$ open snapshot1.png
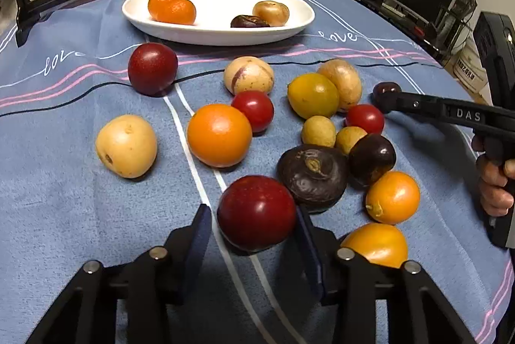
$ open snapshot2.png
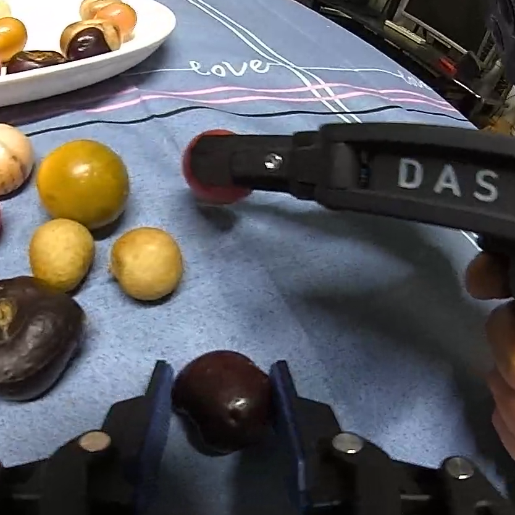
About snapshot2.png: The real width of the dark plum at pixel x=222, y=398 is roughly one inch.
